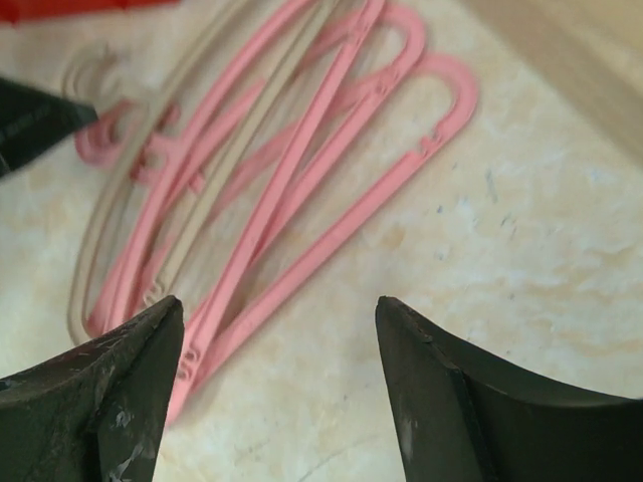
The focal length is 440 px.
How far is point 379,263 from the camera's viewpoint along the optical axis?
322 mm

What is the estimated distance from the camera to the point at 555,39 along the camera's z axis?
0.293m

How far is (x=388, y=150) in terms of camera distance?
0.340 meters

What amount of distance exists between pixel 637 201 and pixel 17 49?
600 millimetres

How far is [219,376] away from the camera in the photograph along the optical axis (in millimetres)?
328

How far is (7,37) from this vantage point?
0.468 meters

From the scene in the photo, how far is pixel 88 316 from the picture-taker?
1.133ft

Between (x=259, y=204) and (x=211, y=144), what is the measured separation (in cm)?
8.2

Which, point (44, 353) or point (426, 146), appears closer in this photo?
point (426, 146)

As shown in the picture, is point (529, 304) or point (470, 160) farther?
point (470, 160)

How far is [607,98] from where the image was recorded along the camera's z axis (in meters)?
0.286

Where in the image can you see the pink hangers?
[309, 171]

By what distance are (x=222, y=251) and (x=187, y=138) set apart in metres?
0.104

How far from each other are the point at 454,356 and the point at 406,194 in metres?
0.245

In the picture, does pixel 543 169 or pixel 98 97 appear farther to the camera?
pixel 98 97

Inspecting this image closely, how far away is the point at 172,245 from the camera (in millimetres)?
333

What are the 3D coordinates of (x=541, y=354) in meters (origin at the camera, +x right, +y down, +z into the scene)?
(0.140, 0.073, 0.286)

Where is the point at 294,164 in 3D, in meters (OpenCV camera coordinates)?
(-0.021, -0.059, 0.333)
